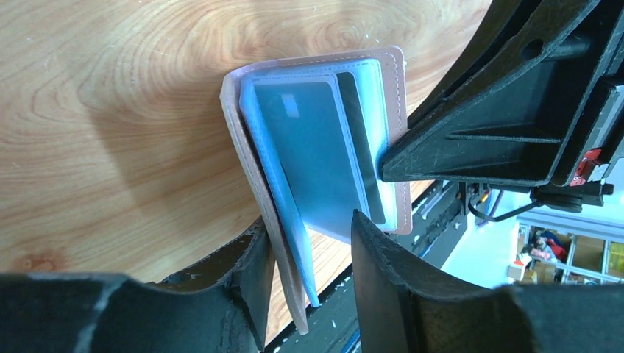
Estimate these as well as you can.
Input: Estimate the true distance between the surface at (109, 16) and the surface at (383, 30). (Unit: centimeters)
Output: 19.1
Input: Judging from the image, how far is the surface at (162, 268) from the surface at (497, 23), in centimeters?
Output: 18.9
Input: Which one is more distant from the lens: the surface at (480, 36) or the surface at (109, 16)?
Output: surface at (480, 36)
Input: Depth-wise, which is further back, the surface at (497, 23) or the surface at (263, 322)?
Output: surface at (497, 23)
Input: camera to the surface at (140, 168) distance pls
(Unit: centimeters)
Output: 13.1
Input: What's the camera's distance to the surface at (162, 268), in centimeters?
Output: 14.4
